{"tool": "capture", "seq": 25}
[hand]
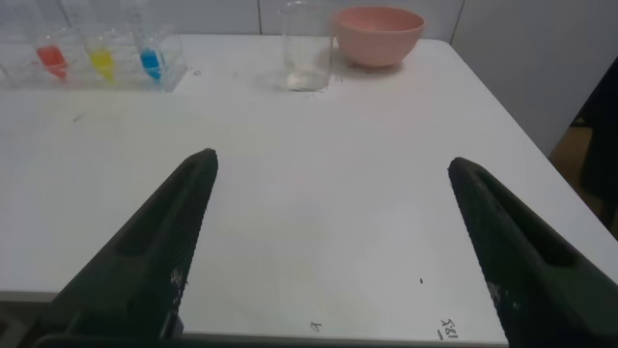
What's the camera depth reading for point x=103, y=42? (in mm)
467 millimeters.
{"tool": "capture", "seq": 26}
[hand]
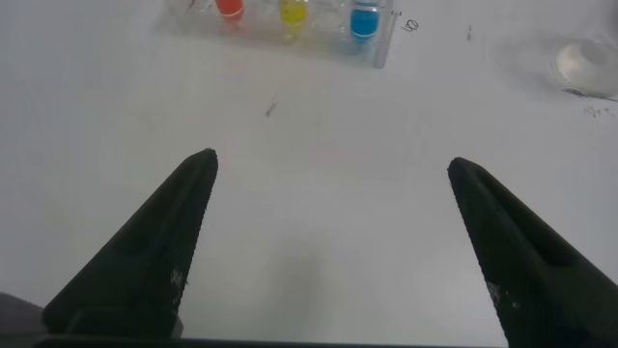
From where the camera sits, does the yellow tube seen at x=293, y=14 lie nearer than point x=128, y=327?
No.
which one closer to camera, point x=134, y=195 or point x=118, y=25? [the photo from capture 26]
Point x=134, y=195.
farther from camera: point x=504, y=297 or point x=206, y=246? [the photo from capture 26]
Point x=206, y=246.
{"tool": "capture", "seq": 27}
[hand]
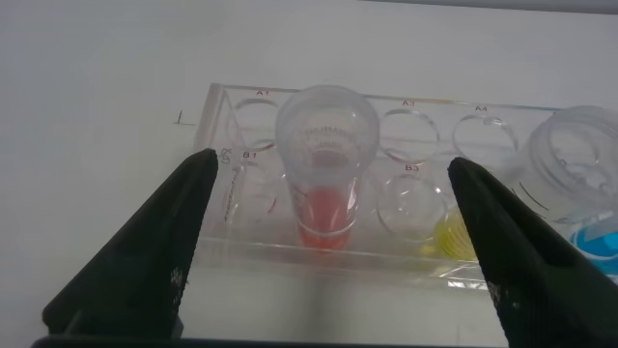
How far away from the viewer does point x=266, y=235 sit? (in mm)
200 millimeters.
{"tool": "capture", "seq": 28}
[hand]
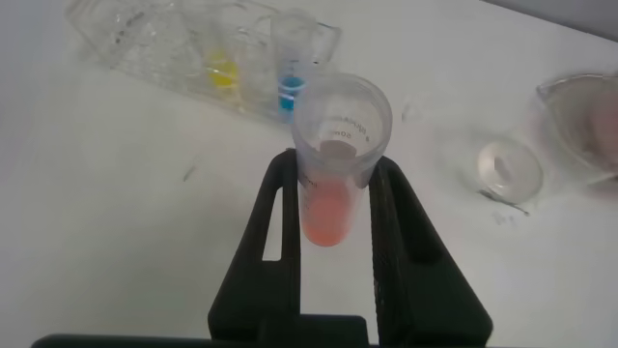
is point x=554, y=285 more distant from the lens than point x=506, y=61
No.
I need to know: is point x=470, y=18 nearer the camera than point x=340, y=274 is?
No.
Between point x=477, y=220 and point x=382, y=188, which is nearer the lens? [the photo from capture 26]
Point x=477, y=220.
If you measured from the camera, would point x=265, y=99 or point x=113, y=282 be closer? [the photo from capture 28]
Point x=113, y=282.
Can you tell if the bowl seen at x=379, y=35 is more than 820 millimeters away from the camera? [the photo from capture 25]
No.
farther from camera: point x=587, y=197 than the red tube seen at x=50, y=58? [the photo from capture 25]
Yes.
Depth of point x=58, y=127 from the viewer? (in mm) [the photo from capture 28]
324 millimeters.
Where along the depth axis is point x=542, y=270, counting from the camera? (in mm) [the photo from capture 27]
72 millimeters.
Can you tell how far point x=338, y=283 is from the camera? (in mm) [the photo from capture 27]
189 millimeters.
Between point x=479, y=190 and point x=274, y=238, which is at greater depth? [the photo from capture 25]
Point x=274, y=238.
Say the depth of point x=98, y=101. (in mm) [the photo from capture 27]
253 millimeters.
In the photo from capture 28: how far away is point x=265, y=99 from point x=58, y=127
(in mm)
217 millimeters.
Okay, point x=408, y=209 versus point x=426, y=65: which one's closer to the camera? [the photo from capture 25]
Point x=408, y=209.
